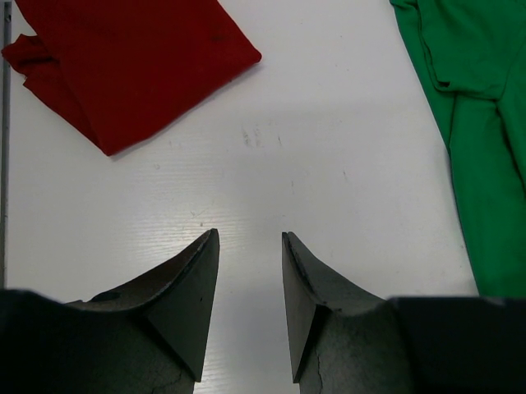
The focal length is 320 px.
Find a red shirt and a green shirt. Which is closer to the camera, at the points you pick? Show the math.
Red shirt: pixel (132, 57), depth ≈ 34.9 cm
Green shirt: pixel (485, 123), depth ≈ 39.1 cm
Comparison: 34.9 < 39.1
Closer to the camera: red shirt
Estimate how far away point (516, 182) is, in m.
0.38
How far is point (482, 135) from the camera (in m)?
0.39
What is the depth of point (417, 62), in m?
0.41
